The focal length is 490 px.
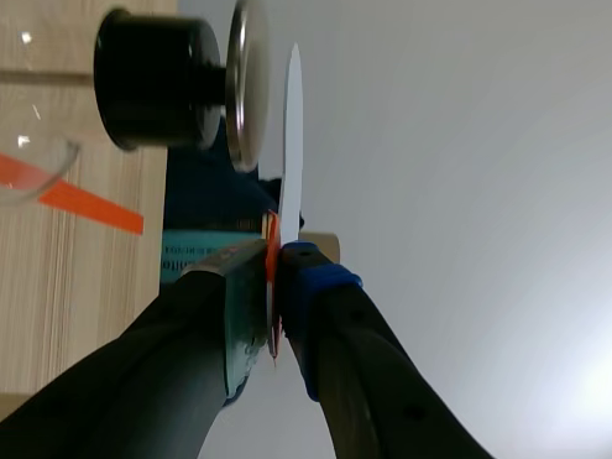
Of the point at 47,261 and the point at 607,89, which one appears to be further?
the point at 607,89

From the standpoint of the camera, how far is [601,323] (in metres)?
1.295

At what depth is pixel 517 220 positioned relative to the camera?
44.34 inches

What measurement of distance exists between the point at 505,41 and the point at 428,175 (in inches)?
12.02

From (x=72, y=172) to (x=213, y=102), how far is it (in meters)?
0.250

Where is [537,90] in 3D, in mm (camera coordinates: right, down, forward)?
(466, -279, 962)

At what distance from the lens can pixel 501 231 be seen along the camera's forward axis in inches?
45.18

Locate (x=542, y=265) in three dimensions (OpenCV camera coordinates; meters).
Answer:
(0.597, 0.091, 1.196)

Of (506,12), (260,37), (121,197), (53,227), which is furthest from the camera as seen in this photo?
(506,12)

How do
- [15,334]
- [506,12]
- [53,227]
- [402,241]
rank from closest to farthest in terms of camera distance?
[15,334], [53,227], [506,12], [402,241]

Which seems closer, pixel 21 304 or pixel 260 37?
pixel 260 37

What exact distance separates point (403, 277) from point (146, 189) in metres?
0.881

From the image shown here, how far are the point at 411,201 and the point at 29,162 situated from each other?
3.015 ft

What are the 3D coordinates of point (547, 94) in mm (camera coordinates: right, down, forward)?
(488, -273, 966)

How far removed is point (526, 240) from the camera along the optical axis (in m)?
1.157

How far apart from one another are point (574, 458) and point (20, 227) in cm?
203.7

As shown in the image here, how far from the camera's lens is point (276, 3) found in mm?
899

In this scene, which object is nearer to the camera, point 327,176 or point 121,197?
point 121,197

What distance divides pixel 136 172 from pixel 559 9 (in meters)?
0.834

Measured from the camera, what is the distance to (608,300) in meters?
1.245

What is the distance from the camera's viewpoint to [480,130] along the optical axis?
1011mm

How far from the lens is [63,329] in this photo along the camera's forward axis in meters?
0.334

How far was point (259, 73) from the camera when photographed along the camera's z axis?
0.478 feet
